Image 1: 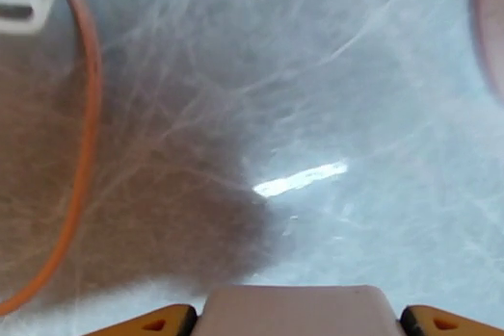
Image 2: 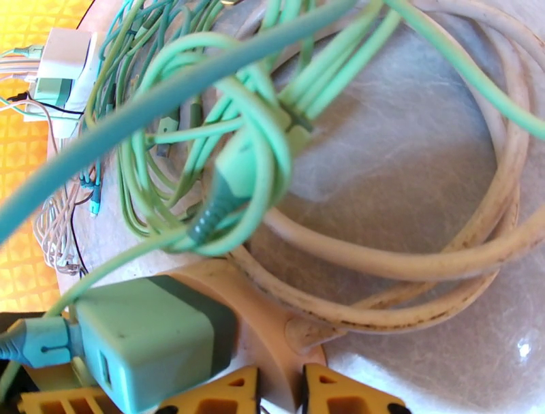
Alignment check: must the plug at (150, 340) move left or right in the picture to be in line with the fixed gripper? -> Right.
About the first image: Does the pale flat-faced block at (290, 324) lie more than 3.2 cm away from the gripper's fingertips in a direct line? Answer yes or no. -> No.
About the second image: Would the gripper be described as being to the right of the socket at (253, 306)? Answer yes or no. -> Yes.
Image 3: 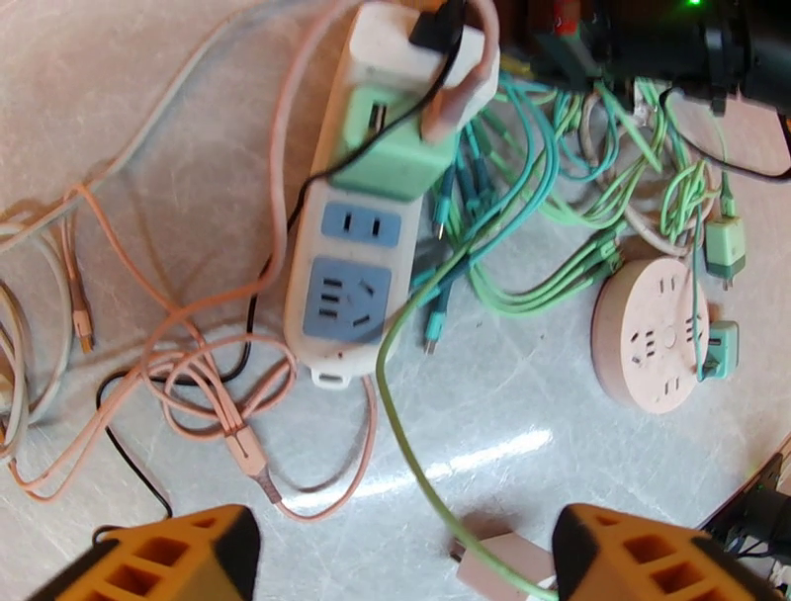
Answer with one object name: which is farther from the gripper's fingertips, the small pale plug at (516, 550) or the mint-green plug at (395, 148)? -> The small pale plug.
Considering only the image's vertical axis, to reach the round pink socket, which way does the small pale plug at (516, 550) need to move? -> Up.
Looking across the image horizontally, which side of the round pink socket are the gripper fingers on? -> Left.
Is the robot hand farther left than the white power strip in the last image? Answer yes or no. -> No.
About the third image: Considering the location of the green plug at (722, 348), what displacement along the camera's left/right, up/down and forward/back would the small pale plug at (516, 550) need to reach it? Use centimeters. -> 16.9 cm to the right / 11.1 cm up / 2.5 cm forward.
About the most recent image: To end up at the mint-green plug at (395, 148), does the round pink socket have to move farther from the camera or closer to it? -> Closer.
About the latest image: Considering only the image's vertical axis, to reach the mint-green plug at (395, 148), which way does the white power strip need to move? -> Up.
